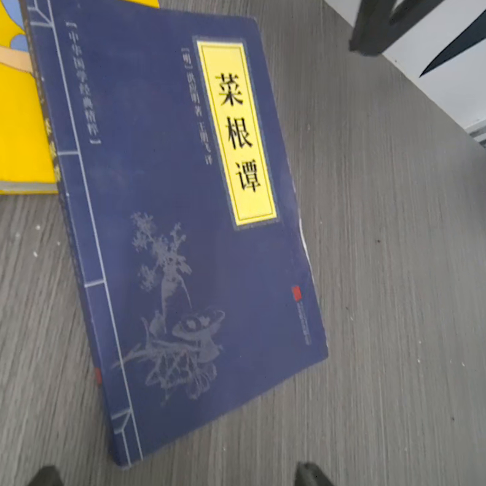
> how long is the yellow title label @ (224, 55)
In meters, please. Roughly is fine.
In the real world, the longest dimension of the yellow title label @ (224, 55) is about 0.09 metres.
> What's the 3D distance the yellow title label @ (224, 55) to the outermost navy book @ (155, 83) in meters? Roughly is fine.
A straight line from the yellow title label @ (224, 55) to the outermost navy book @ (155, 83) would be 0.05 metres long.
